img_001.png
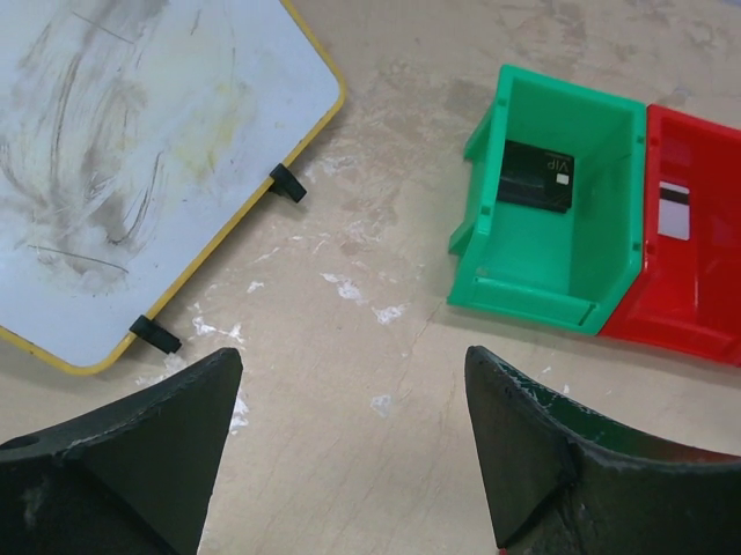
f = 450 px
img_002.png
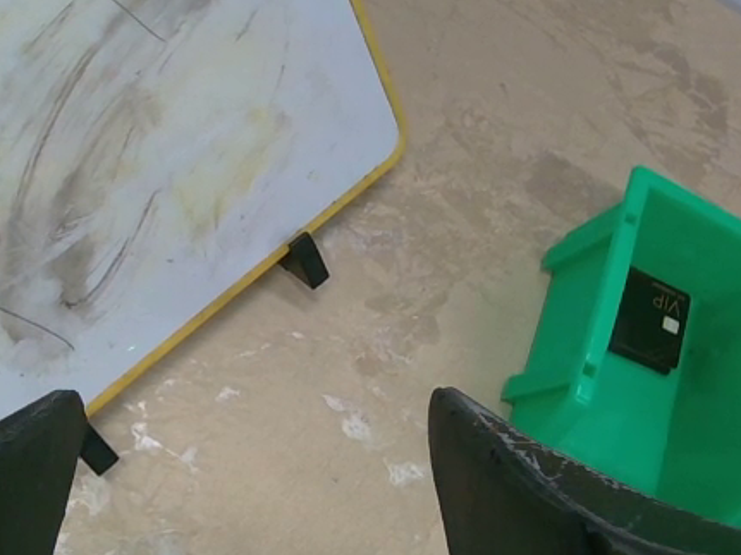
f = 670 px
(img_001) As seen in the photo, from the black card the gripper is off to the left.
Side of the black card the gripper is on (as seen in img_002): left
